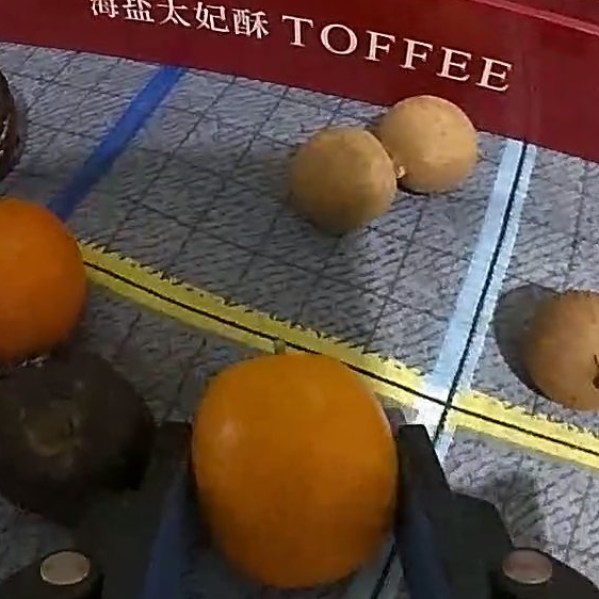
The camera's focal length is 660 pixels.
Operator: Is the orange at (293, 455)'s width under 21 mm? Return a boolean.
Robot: false
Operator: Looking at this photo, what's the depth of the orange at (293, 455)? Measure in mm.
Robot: Its depth is about 98 mm.
